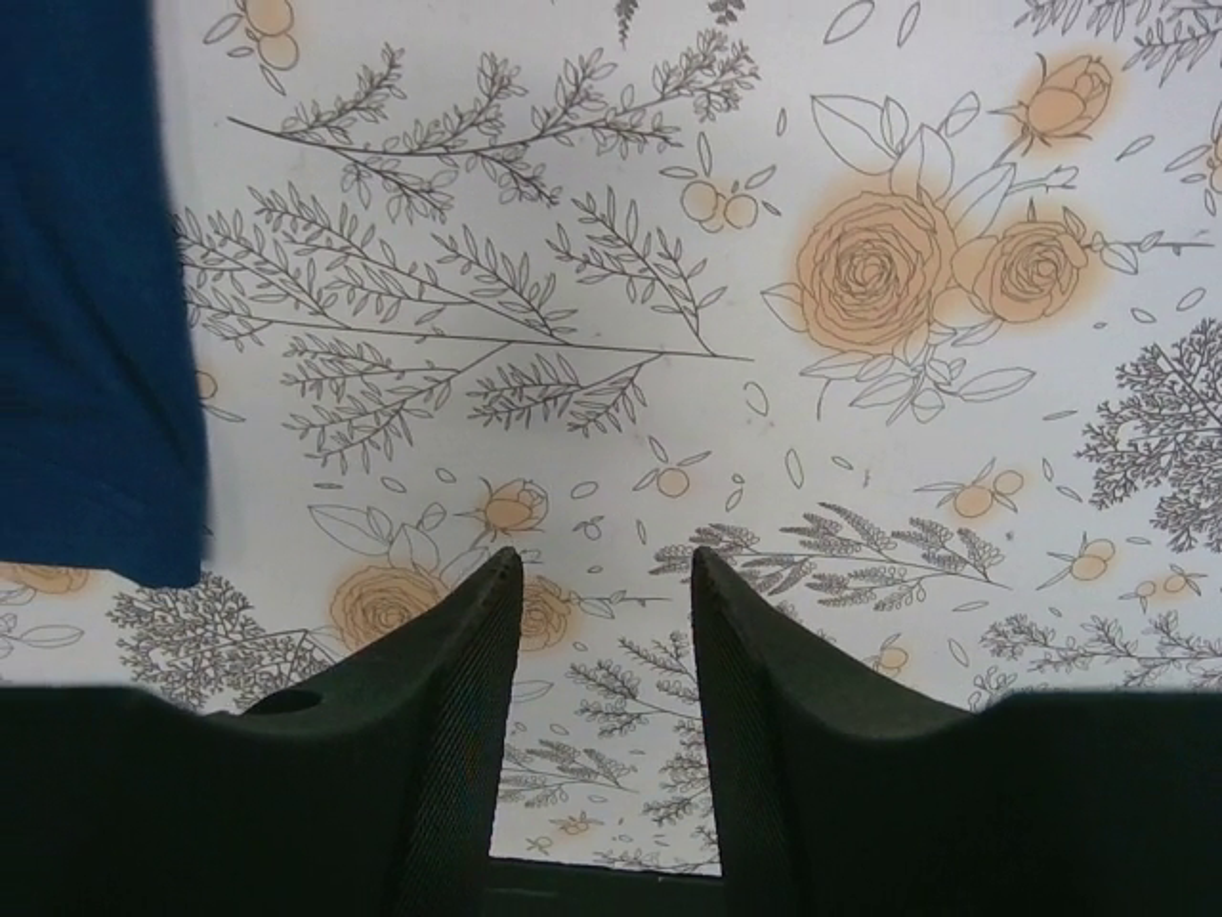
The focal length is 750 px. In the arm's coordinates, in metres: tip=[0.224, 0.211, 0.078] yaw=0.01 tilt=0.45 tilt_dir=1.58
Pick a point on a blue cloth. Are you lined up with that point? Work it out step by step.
Blue cloth: pixel (104, 467)
Where the gripper would land: (608, 438)
Offset right in the image ≈ -0.138 m
Offset up in the image ≈ -0.006 m
Image right, in the arm's axes = (cos(yaw), sin(yaw)) = (cos(0.01), sin(0.01)) = (1.000, 0.010)
Image up, in the arm's axes = (-sin(yaw), cos(yaw)) = (-0.010, 1.000)
Move = offset right · image right + offset up · image up = -0.138 · (1.000, 0.010) + (-0.006) · (-0.010, 1.000) = (-0.138, -0.007) m
New position = tip + move = (0.224, 0.211) + (-0.138, -0.007) = (0.086, 0.204) m
Length of the move = √((-0.138)² + (-0.007)²) = 0.138 m
Lined up (within 0.02 m)? 0.138 ≥ 0.02, so no
